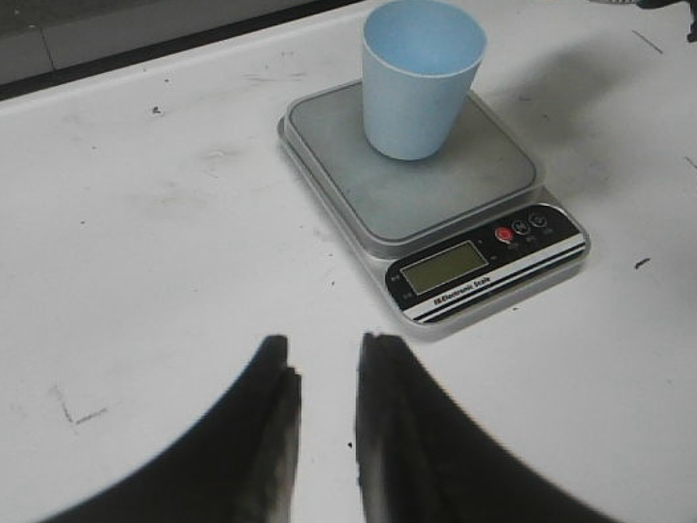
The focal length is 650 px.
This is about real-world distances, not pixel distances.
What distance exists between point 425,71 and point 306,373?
8.50 inches

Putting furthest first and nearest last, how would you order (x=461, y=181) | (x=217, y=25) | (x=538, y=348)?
(x=217, y=25) > (x=461, y=181) > (x=538, y=348)

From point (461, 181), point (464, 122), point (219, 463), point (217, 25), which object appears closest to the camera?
point (219, 463)

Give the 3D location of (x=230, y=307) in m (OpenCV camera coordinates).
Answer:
(-0.074, 0.029, 0.407)

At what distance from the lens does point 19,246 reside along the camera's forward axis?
421 mm

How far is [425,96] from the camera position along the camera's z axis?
0.38m

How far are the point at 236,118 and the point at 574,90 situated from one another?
286mm

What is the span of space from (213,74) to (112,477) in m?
0.33

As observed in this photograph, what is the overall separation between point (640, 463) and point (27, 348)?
353 millimetres

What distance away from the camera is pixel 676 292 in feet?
1.44

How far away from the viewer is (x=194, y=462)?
77 millimetres

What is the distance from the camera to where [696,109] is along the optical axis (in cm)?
55.1

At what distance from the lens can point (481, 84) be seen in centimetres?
55.1

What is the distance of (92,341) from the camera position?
387mm

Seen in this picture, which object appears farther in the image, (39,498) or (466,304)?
(466,304)

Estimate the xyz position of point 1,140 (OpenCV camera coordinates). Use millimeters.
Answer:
(-254, -89, 473)

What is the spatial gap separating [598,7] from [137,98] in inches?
17.41

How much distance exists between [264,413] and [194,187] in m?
0.39

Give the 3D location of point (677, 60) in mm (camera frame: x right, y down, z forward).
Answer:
(296, -181, 589)

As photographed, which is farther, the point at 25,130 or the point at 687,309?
the point at 25,130

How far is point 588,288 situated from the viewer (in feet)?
1.43

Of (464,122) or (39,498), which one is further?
(464,122)

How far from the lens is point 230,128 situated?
19.62 inches
